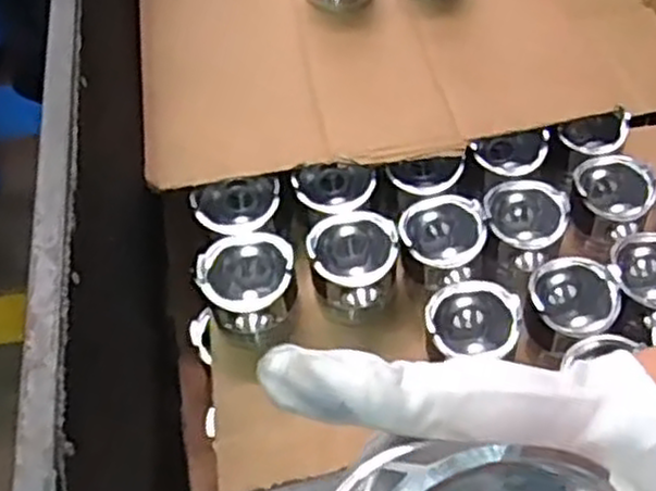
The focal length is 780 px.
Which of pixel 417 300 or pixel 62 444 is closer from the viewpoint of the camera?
pixel 62 444

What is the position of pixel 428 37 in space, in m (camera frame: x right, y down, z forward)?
(0.119, -0.247, 0.899)

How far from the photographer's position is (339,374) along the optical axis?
26.2cm

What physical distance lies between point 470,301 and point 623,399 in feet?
1.481

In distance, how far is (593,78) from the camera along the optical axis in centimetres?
99.1

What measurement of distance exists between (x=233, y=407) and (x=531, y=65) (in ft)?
1.803

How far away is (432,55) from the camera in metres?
0.902

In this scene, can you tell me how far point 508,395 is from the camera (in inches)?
10.13

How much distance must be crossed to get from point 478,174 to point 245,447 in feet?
1.108

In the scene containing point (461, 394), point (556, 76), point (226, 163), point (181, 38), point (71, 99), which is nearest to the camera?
point (461, 394)

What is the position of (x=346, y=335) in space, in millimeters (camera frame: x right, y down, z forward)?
(22, 84, 788)

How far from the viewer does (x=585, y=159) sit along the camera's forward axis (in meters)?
0.803

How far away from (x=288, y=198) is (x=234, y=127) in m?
0.102

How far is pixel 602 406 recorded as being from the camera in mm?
265

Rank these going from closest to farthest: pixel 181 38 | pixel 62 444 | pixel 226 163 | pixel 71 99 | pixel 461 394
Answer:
1. pixel 461 394
2. pixel 62 444
3. pixel 71 99
4. pixel 226 163
5. pixel 181 38

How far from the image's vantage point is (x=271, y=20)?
35.93 inches

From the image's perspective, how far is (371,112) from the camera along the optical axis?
0.826 m

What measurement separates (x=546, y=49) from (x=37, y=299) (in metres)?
0.727

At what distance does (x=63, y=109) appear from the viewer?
1.908 feet

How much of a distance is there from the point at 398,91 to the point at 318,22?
14.3 centimetres

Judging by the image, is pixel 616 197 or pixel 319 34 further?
pixel 319 34

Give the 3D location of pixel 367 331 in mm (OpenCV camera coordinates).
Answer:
(42, 82, 789)
